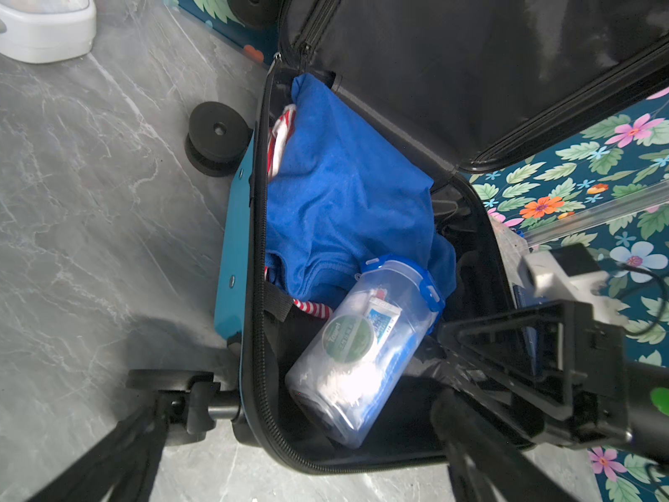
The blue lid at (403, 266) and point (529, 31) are 251 millimeters apart.
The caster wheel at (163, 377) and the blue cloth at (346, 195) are 211 millimeters apart.
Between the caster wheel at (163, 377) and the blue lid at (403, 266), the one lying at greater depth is the blue lid.
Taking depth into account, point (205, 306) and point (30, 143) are 187 millimeters apart.
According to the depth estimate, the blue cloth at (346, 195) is 285 millimeters from the camera.
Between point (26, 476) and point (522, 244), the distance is 956 millimeters.
